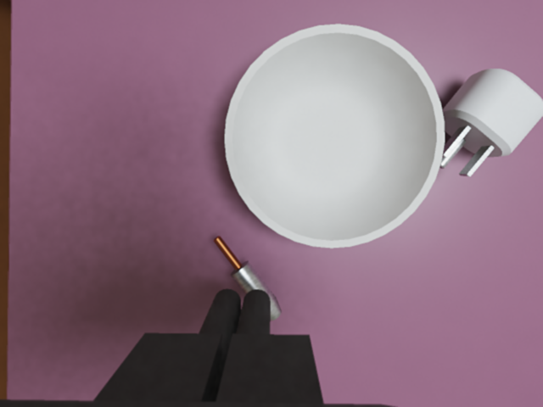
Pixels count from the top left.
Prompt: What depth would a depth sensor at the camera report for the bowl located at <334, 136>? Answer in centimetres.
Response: 15.0 cm

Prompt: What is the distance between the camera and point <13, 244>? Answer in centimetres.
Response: 15.9 cm

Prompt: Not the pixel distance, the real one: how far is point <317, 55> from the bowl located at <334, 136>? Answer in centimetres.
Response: 3.5 cm

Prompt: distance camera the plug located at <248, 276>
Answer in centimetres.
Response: 15.2 cm

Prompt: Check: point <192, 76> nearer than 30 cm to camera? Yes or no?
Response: Yes

